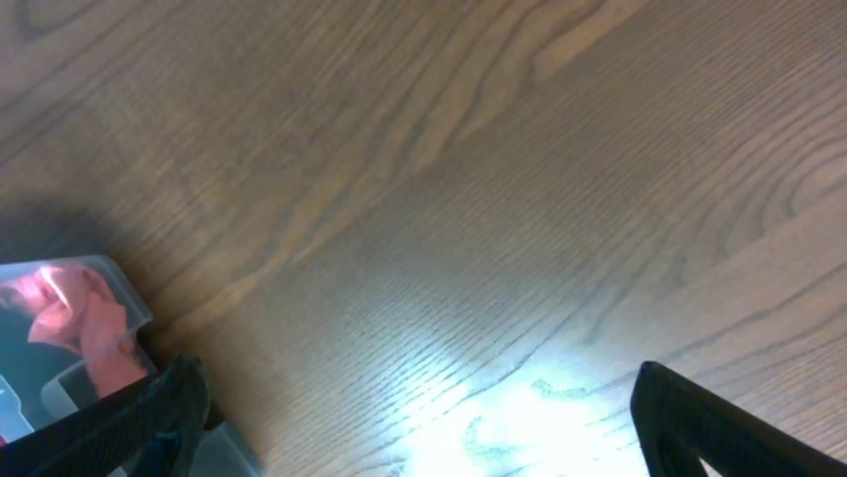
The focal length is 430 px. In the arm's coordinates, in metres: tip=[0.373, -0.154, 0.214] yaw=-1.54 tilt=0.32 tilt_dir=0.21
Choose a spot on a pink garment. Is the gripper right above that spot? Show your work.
Pink garment: pixel (62, 293)
Spot straight below the gripper: (439, 250)
Gap right in the picture ≈ -0.250 m
Gap up in the picture ≈ -0.025 m
Picture right, in the arm's axes = (cos(yaw), sin(yaw)) = (cos(-1.54), sin(-1.54)) = (0.031, -1.000)
Picture up, in the arm's axes = (-sin(yaw), cos(yaw)) = (1.000, 0.031)
Move = gap right * picture right + gap up * picture up = -0.250 * (0.031, -1.000) + (-0.025) * (1.000, 0.031) = (-0.033, 0.249) m
Target = tip + move = (0.373, -0.154) + (-0.033, 0.249) = (0.340, 0.095) m
Length of the move = sqrt((-0.033)^2 + 0.249^2) = 0.251 m
Lined up (within 0.02 m)? 0.251 >= 0.02, so no
